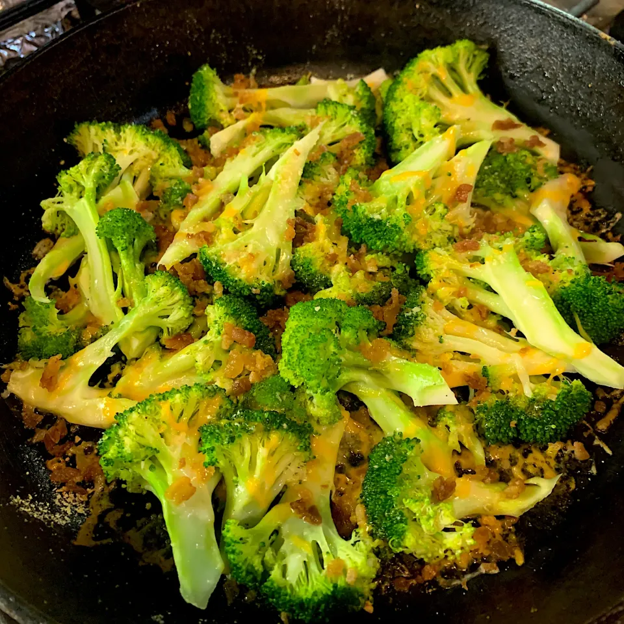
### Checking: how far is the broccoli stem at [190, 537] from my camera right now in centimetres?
32.8 cm

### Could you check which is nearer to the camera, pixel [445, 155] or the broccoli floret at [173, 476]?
the broccoli floret at [173, 476]

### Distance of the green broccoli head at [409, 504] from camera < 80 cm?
yes

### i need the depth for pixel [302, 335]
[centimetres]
35.1 cm

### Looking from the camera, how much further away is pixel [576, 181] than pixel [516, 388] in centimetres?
8.5 cm

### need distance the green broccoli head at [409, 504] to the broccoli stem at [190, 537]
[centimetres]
8.8 cm

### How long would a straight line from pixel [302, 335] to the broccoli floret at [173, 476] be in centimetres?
7.8 cm

